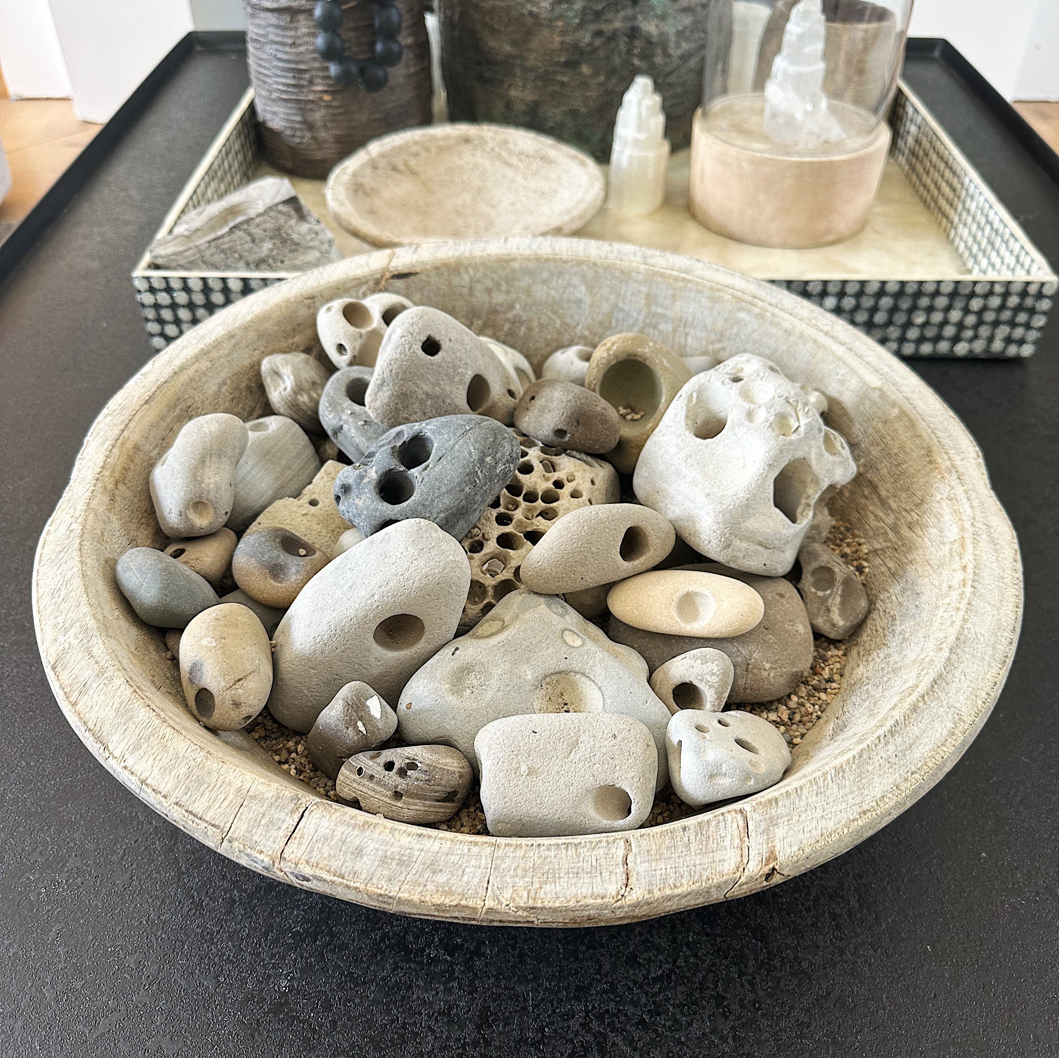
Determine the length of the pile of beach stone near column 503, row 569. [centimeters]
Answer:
about 29.0cm
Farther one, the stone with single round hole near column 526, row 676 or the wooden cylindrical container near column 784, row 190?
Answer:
the wooden cylindrical container
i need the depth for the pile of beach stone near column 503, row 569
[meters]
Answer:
about 0.593m
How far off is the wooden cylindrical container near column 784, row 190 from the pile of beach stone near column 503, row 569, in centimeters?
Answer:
about 42.8cm
